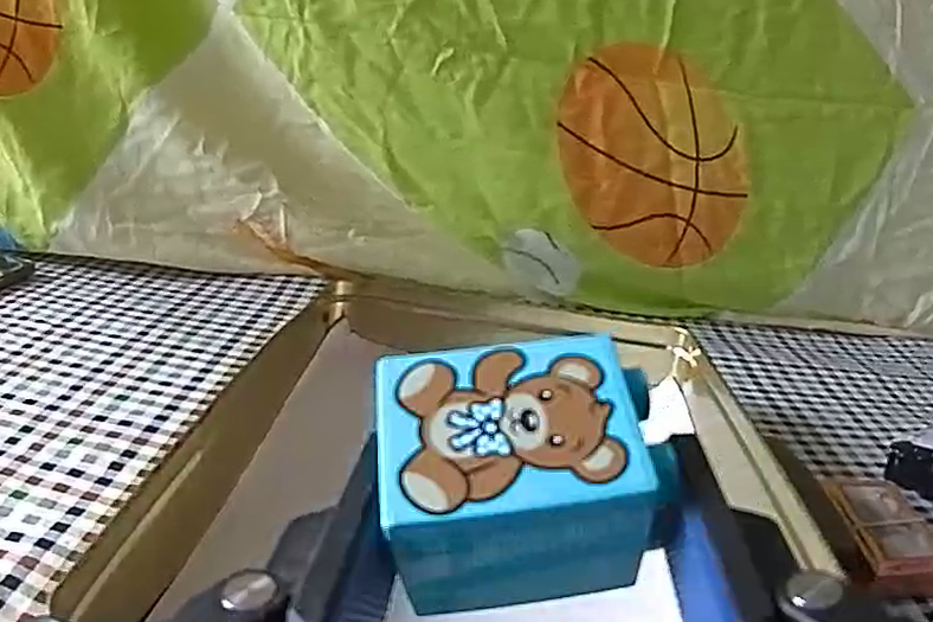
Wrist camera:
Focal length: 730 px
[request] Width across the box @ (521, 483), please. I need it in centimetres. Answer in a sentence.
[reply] I'd put it at 4 cm.
